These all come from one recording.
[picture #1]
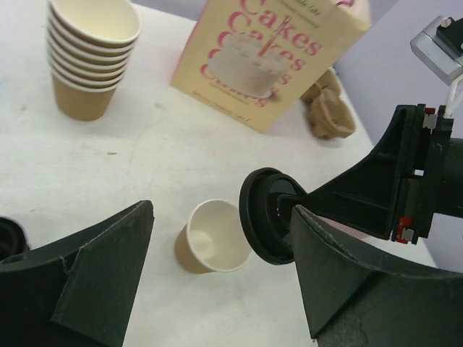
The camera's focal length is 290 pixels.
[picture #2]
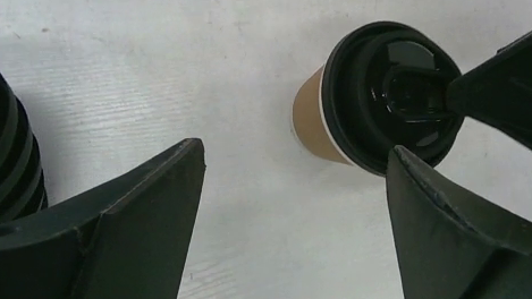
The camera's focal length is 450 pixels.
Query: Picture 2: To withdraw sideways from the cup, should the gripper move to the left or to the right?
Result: left
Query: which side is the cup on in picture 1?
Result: left
